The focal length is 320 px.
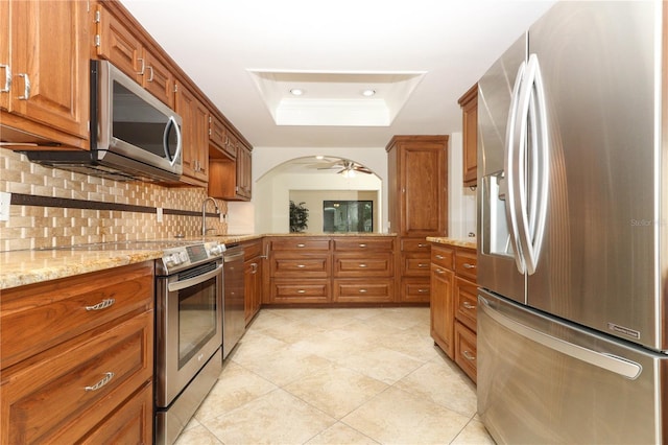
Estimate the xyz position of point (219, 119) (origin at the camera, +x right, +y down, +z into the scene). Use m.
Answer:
(-1.14, -1.03, 3.19)

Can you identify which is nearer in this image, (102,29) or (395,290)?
(102,29)

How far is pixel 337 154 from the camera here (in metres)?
4.69

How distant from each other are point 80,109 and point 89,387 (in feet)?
3.69

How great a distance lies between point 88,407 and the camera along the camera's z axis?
40.9 inches

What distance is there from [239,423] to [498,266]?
155 cm

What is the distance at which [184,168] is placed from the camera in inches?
93.2

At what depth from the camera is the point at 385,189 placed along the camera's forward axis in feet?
15.8

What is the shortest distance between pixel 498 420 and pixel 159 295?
1639 mm

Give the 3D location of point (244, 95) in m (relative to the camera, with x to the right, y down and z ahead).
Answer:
(-0.77, -1.09, 2.74)

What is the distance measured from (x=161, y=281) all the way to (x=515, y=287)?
1561 millimetres

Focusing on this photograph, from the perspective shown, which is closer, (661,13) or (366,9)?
(661,13)

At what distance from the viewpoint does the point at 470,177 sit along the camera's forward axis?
8.50 feet

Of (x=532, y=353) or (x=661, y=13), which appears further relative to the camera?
(x=532, y=353)

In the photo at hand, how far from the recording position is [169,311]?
1509 mm

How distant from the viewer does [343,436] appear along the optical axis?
1613 mm

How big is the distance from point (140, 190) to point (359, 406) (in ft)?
7.09

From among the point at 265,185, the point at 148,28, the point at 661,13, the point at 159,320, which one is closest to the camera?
the point at 661,13

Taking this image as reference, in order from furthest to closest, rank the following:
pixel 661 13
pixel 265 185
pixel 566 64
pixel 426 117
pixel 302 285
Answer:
1. pixel 265 185
2. pixel 302 285
3. pixel 426 117
4. pixel 566 64
5. pixel 661 13

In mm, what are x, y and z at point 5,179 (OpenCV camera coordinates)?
(-1433, -189, 1390)

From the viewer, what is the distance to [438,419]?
1757mm

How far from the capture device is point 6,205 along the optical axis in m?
1.38

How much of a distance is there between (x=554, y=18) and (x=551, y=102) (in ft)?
0.94
